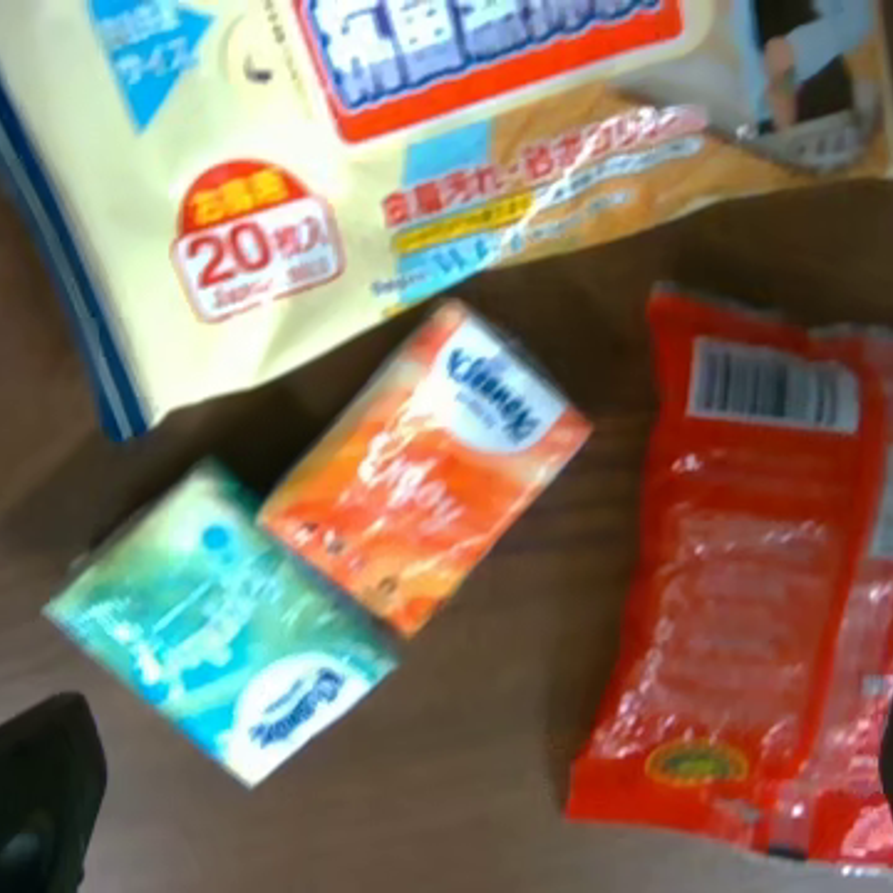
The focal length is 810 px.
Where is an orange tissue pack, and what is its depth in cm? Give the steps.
Location: (425, 467)
Edges: (332, 576), (526, 357)
Span in pixels = sqrt((526 - 332)^2 + (576 - 357)^2) = 293 px
Actual span: about 7.5 cm
Distance from the camera = focal length * actual span / span in pixels = 810 * 7.5 / 293 = 20.7 cm
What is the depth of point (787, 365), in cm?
21.1
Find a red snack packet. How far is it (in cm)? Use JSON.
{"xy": [795, 584], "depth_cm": 21.7}
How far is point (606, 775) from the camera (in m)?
0.24
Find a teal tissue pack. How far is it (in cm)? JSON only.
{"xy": [226, 651], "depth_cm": 20.5}
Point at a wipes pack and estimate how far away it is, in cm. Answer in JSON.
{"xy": [450, 174], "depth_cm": 19.2}
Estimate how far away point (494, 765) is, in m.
0.25
